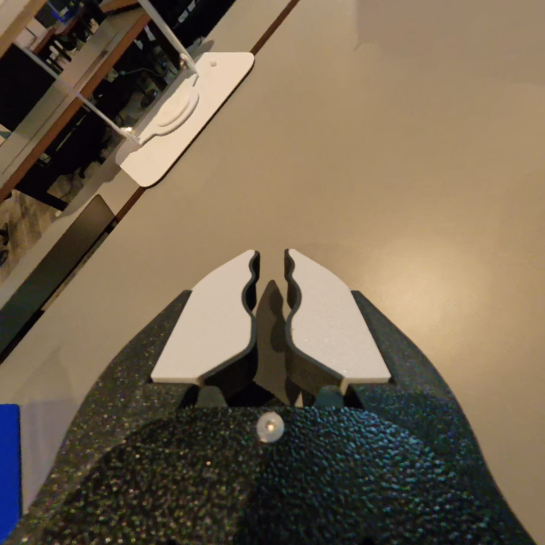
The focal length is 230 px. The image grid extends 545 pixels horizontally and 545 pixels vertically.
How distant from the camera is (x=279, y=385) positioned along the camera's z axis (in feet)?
0.466

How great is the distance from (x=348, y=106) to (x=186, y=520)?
0.258 meters

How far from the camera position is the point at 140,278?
23.9 cm

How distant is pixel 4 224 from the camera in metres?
3.309

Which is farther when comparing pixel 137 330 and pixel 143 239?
pixel 143 239

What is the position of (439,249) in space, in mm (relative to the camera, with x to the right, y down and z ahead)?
(96, -13, 131)

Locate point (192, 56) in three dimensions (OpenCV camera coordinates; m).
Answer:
(-0.137, -0.369, 0.390)

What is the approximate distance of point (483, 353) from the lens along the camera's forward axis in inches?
4.24

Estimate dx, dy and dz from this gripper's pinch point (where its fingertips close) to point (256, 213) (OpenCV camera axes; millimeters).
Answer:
(-14, -42, 57)

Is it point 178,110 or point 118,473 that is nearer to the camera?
point 118,473

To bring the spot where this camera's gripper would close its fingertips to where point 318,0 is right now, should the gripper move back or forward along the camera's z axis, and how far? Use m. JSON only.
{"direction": "forward", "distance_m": 0.136}

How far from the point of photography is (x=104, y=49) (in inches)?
44.54

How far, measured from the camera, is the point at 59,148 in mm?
1342

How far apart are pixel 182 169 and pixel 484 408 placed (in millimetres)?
327

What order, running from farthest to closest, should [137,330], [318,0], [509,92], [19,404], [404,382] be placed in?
[318,0] → [19,404] → [137,330] → [509,92] → [404,382]

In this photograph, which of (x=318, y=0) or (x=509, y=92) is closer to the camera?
(x=509, y=92)

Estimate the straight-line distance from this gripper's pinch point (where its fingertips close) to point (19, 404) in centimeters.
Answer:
33.0

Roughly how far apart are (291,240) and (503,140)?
0.141 meters

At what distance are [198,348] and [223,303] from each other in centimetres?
2.2

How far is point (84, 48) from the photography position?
139.9 cm

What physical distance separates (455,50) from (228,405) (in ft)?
0.999

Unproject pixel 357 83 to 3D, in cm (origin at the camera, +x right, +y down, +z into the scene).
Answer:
(7.6, -16.8, 20.4)

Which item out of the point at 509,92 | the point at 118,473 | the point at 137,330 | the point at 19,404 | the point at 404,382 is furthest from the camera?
the point at 19,404

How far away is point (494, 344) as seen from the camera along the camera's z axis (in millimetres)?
107

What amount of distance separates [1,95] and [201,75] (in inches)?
105.11

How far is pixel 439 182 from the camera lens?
144 millimetres

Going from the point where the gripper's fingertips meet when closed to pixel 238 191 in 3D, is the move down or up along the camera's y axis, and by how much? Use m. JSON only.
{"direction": "up", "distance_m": 0.069}
